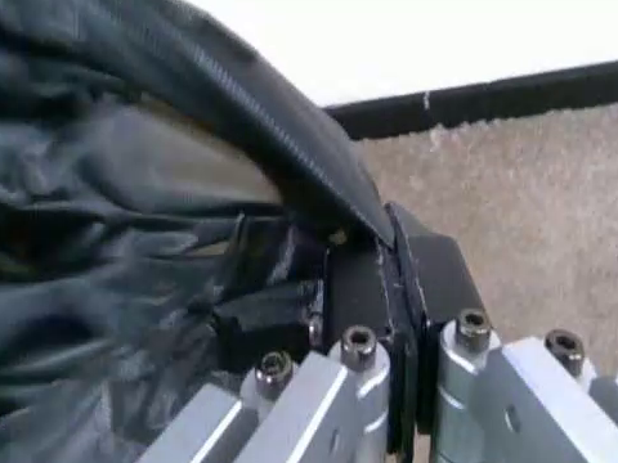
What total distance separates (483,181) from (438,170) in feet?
0.194

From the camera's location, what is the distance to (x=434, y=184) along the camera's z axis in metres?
0.548

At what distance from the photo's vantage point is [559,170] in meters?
0.501

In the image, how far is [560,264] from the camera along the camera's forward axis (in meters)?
0.463

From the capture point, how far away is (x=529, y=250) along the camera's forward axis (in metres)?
0.480

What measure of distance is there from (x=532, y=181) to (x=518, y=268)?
9.1cm

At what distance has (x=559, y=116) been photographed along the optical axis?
20.58 inches

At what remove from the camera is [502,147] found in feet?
1.762

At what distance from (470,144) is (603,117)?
163mm

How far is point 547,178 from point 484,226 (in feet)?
0.301

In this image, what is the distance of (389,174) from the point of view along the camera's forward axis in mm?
571

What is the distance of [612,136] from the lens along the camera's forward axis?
49.2cm

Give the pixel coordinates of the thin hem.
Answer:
(249, 108)

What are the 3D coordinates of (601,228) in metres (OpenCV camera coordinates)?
(0.339, -0.003, 0.461)

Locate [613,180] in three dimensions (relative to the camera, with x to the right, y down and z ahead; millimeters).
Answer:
(364, -45, 474)
